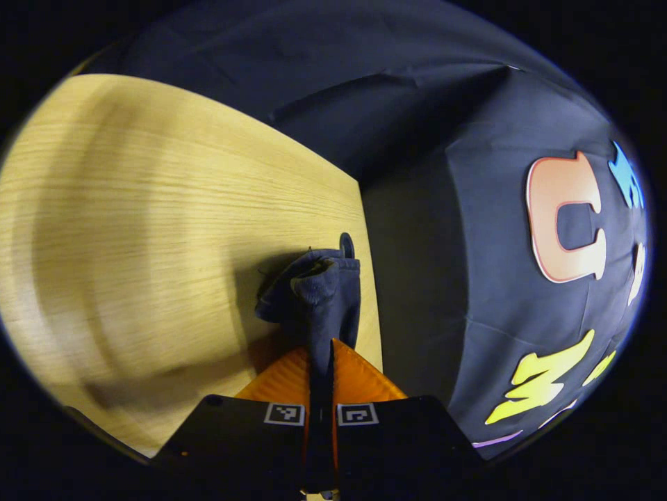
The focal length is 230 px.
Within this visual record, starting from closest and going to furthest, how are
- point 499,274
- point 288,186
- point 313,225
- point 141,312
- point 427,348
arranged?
point 141,312 < point 288,186 < point 313,225 < point 499,274 < point 427,348

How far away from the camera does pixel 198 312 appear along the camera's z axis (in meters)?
0.095

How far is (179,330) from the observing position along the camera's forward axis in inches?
3.22

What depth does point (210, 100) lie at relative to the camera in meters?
0.102

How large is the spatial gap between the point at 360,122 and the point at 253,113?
24.4cm

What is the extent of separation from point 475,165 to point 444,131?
100 millimetres

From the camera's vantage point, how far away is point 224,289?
11.4cm

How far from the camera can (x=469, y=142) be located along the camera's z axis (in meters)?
0.310

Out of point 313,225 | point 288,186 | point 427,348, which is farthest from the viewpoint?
point 427,348

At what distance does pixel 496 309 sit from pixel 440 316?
0.367ft

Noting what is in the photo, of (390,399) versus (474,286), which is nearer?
(390,399)

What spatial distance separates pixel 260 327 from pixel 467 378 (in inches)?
18.82

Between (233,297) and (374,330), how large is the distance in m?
0.354

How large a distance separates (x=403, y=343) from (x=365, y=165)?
1.421 feet

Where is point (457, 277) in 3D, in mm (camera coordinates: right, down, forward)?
(216, 51, 341)

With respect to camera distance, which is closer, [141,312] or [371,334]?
[141,312]

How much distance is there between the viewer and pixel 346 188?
1.140 feet

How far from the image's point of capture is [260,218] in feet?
0.496

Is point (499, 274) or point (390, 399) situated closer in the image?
point (390, 399)

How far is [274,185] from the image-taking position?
0.169m

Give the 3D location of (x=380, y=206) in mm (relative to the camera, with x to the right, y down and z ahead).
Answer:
(92, -98, 422)

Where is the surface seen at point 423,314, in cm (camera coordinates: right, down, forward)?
(17.3, 13.8, 38.4)

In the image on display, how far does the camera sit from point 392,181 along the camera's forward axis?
0.402 meters
